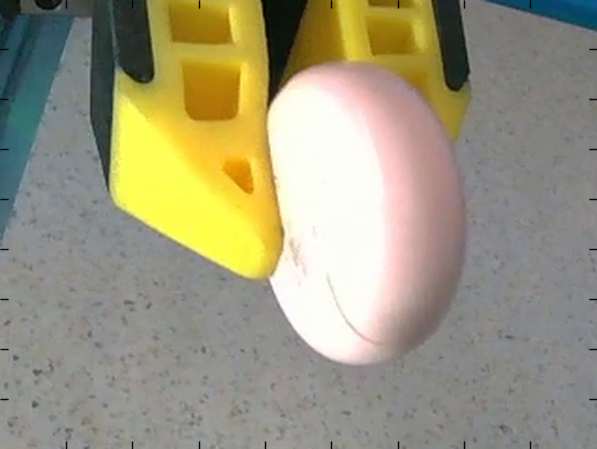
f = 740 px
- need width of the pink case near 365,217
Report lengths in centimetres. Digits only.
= 3.0
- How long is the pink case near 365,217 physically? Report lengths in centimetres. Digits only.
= 4.8
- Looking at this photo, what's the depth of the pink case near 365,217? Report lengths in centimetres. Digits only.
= 10.7
